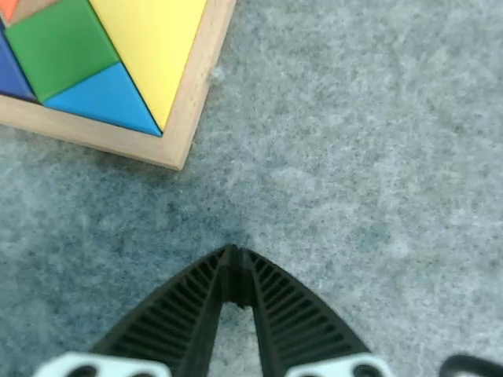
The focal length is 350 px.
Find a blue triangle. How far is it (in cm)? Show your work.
Position in the image: (107, 97)
Opposite edges: (102, 120), (117, 63)
Apparent span = √((117 - 102)² + (120 - 63)²) = 59 px
Real span ≈ 2.3 cm
Distance = focal length × real span / apparent span = 350 × 2.3 / 59 = 13.6 cm
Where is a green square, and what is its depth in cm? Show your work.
Position in the image: (61, 46)
Opposite edges: (22, 66), (100, 25)
Apparent span = √((100 - 22)² + (66 - 25)²) = 88 px
Real span ≈ 3.3 cm
Distance = focal length × real span / apparent span = 350 × 3.3 / 88 = 13.1 cm
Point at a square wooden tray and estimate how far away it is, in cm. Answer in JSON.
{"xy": [167, 151], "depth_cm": 13.0}
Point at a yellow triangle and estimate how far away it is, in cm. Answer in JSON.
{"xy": [151, 31], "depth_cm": 13.6}
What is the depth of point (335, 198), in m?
0.136
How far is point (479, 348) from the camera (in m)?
0.126
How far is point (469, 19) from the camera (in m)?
0.150
